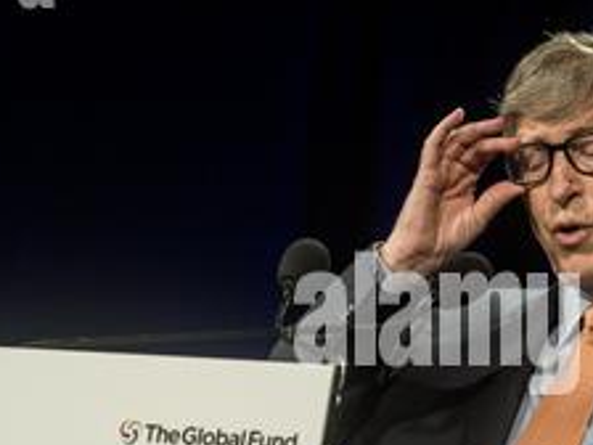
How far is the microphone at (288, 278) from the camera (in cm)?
444.9
